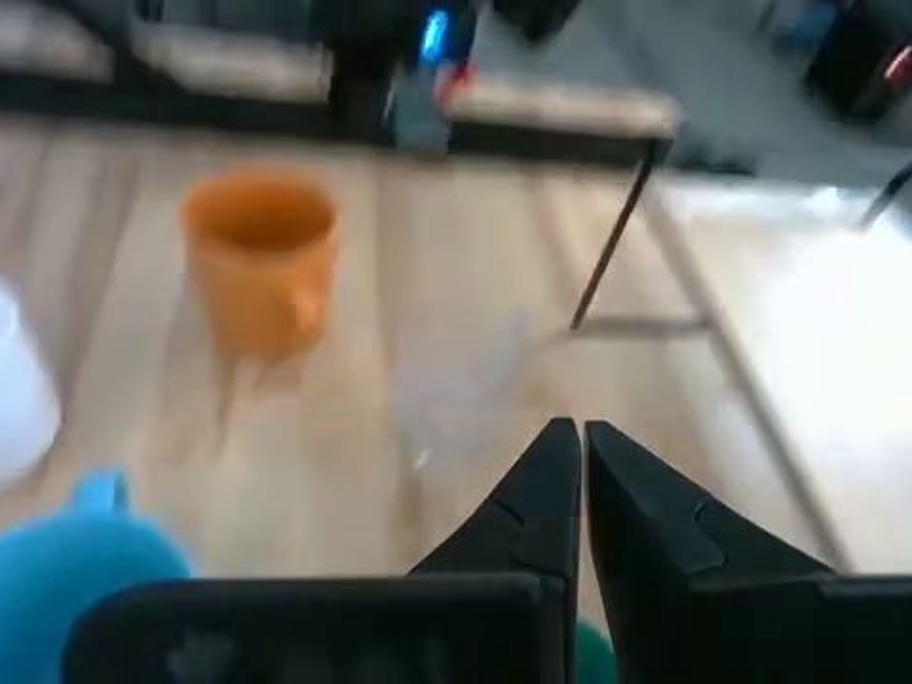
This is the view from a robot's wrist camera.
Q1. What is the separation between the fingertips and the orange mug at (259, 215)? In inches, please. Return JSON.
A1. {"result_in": 13.8}

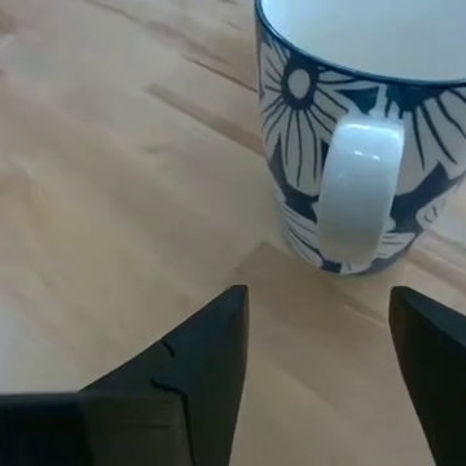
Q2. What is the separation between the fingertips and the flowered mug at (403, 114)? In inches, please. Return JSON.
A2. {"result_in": 2.0}

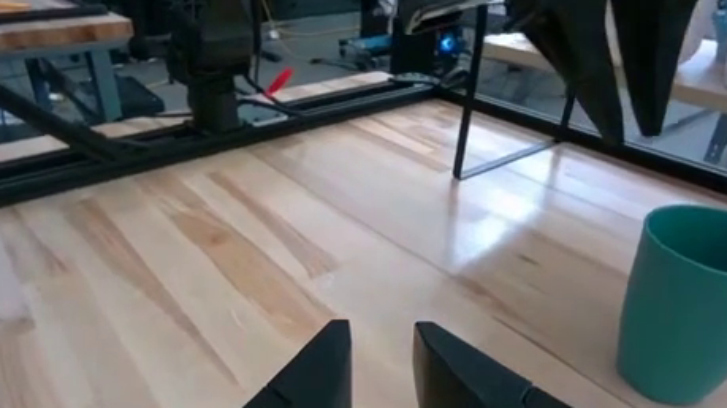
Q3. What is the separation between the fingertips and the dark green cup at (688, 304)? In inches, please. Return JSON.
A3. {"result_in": 8.9}

